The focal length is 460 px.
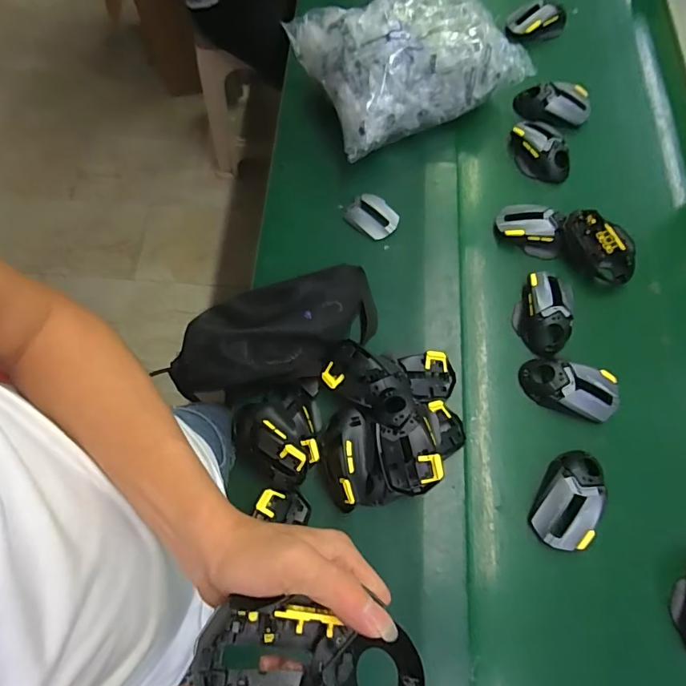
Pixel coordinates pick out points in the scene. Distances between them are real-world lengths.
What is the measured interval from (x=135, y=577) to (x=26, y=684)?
0.255 feet

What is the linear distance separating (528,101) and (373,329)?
47.0cm

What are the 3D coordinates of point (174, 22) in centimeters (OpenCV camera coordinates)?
(-55.0, -104.4, 151.0)

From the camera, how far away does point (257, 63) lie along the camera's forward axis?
115.6 centimetres

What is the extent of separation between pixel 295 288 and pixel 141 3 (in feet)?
4.870

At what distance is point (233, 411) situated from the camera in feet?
2.007

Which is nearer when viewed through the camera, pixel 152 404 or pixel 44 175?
pixel 152 404

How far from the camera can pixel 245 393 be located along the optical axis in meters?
0.607

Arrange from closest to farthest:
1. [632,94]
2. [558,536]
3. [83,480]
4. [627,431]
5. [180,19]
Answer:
1. [83,480]
2. [558,536]
3. [627,431]
4. [632,94]
5. [180,19]

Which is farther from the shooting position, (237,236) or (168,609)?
(237,236)

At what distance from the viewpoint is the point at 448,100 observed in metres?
0.702

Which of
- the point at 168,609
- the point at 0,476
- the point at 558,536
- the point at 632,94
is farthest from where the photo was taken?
the point at 632,94

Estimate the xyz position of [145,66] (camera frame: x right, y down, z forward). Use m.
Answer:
(-0.719, -1.005, 1.685)

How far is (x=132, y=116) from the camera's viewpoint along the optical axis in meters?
1.670

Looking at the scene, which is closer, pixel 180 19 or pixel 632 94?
pixel 632 94

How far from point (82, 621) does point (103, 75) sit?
1.985 metres

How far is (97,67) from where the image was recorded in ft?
5.700

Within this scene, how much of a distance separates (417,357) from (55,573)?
431 mm

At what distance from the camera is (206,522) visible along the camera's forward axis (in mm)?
280

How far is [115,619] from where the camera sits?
0.993 feet

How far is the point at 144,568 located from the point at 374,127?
61.2 cm

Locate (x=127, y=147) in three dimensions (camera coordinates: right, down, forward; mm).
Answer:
(-751, -683, 1614)

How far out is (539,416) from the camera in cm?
59.3
